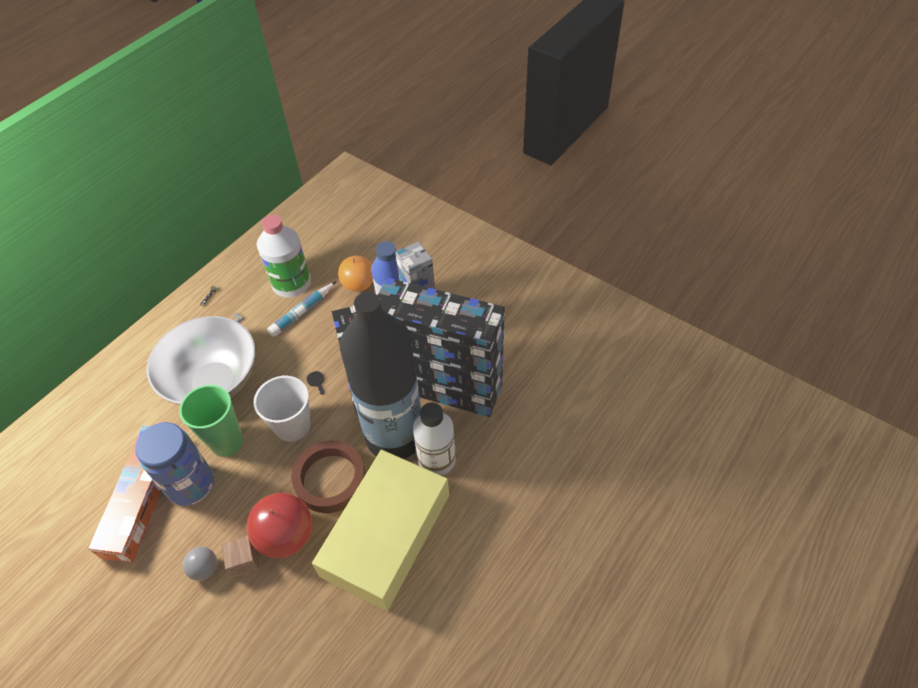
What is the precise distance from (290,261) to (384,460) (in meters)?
0.38

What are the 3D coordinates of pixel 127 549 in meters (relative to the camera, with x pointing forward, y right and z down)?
(0.975, -0.436, 0.271)

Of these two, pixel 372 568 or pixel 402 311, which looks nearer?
pixel 372 568

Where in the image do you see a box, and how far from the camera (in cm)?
[382, 529], 95.2 cm

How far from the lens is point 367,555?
0.93 metres

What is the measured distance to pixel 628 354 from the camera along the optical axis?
3.823ft

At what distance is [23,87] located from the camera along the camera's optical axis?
2.66 metres

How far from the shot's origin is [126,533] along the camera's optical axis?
3.204 ft

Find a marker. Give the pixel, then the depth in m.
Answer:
(298, 310), 1.216 m

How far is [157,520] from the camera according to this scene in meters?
1.03

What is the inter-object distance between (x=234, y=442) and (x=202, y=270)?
380 millimetres

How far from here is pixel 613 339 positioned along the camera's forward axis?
1.18 meters

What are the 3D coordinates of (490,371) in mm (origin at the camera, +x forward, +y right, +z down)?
(1007, 43, 37)

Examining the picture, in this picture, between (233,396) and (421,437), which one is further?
(233,396)

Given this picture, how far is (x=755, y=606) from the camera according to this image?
0.94m

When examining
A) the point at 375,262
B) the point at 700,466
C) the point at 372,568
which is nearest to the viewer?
the point at 372,568

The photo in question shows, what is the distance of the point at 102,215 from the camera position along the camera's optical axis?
1.29m

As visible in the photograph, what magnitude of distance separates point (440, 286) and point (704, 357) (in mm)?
443

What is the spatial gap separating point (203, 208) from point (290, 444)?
0.63 meters
